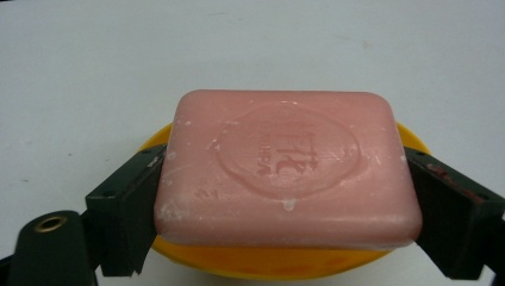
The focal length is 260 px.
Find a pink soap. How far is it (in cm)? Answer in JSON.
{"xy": [286, 175], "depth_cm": 7.1}
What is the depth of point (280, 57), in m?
0.207
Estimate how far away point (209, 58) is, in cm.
20.3
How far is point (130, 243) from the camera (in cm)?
6.4
